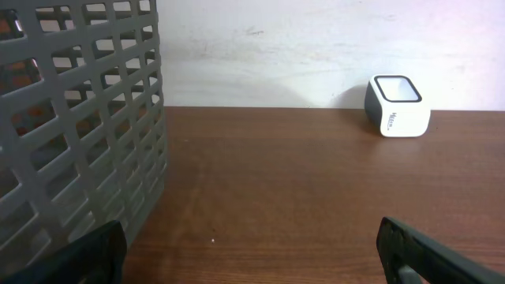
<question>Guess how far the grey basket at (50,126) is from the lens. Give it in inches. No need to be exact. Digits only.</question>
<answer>5</answer>
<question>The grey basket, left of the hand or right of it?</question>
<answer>left</answer>
